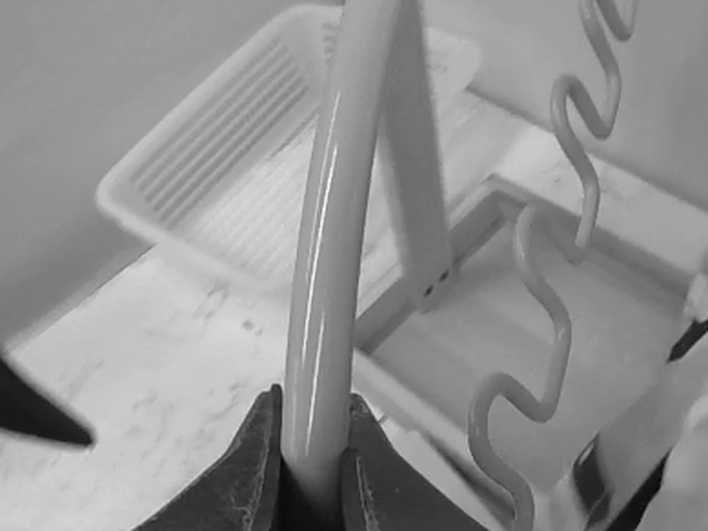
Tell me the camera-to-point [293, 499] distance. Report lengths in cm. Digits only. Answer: 9.7
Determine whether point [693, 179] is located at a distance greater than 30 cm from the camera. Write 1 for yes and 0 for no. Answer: 1
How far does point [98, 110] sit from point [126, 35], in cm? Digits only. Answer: 8.1
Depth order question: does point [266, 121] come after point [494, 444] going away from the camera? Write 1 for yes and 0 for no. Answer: 1
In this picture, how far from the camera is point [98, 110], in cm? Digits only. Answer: 74.1
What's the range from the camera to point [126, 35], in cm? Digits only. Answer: 72.2
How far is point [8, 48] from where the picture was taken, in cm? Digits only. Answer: 64.9
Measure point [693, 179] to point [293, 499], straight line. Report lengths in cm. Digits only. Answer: 67.0
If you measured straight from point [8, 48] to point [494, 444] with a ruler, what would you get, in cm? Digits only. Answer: 55.6
